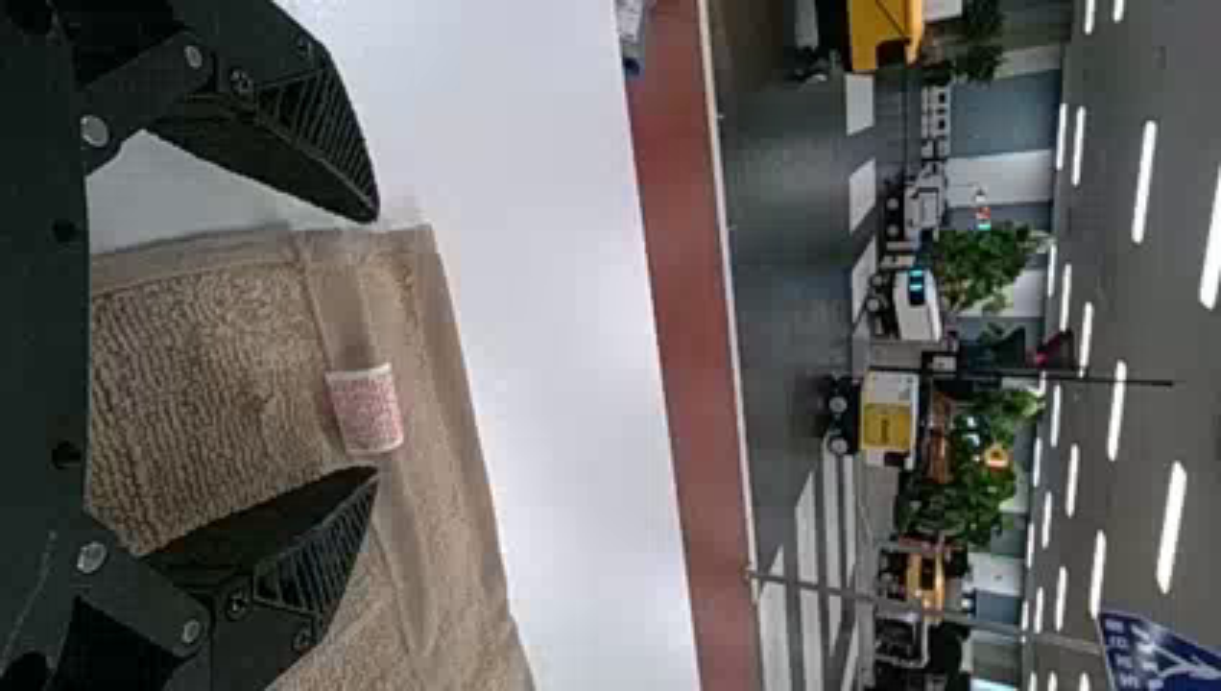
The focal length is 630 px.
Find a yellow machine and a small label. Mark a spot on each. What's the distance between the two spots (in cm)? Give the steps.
Yellow machine: at (888, 30), depth ~ 370.2 cm
Small label: at (361, 395), depth ~ 19.0 cm
Gap across the image ~ 256.7 cm
Depth gap = 370.2 - 19.0 = 351.2 cm
Total distance = sqrt(gap across the image**2 + depth gap**2) = sqrt(256.7**2 + 351.2**2) = 435.0 cm
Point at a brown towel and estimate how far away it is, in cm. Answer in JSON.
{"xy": [243, 312], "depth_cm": 16.8}
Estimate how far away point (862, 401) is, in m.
4.911
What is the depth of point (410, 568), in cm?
21.5
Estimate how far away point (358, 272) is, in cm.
19.2
